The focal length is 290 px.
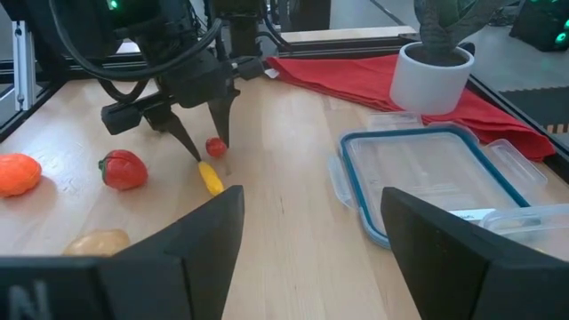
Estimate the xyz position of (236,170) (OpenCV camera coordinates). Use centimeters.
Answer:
(-5.8, 1.4, 35.4)

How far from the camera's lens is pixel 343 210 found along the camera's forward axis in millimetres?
302

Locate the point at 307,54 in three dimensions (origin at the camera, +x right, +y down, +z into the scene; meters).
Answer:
(0.047, -0.205, 0.567)

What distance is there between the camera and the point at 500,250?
62 millimetres

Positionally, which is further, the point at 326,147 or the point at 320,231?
the point at 326,147

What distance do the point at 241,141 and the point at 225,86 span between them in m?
0.123

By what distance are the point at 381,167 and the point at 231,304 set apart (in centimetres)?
22.0

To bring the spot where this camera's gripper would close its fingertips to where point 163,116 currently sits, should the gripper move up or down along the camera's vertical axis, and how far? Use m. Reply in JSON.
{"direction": "up", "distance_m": 0.064}

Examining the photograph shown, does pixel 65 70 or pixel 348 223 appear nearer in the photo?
pixel 348 223

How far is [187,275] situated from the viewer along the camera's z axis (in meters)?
0.062

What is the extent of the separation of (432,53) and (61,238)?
504 millimetres

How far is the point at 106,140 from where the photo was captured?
1.345 feet

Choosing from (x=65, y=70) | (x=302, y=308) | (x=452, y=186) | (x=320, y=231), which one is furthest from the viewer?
(x=65, y=70)

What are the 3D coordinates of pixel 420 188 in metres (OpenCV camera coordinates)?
(0.149, 0.033, 0.314)

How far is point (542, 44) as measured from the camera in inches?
101.30

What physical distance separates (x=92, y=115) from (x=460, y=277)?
0.538m

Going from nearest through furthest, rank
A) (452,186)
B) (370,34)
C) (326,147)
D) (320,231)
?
(320,231) < (452,186) < (326,147) < (370,34)

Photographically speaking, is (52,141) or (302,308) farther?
(52,141)

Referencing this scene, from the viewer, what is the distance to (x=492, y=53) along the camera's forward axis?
2617 mm

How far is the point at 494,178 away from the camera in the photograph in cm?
32.1

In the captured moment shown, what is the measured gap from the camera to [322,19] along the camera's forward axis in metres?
2.318

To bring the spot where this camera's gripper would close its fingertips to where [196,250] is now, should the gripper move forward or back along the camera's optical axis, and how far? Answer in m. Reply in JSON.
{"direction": "back", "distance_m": 0.043}

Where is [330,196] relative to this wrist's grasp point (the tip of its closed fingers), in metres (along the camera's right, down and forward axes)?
(0.041, 0.023, 0.207)

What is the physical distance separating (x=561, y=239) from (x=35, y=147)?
0.633m

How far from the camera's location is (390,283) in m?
0.243

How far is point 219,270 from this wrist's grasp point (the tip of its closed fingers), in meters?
0.042

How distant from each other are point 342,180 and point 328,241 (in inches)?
3.06
